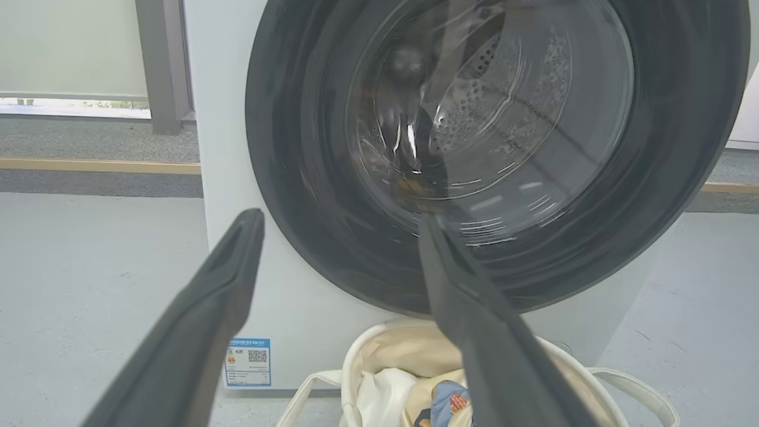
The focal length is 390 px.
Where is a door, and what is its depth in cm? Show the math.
Position in the image: (291, 139)
Endpoints: (245, 107), (738, 107)
Size in pixels = 738 - 245 = 493 px
Actual size ≈ 47.0 cm
Distance = focal length · actual size / size in pixels = 390 · 47.0 / 493 = 37.2 cm
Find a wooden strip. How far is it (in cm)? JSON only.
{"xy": [2, 163], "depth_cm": 109.1}
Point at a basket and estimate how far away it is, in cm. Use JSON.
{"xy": [598, 392], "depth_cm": 43.2}
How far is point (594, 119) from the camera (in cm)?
42.0
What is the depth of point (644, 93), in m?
0.380
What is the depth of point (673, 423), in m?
0.429
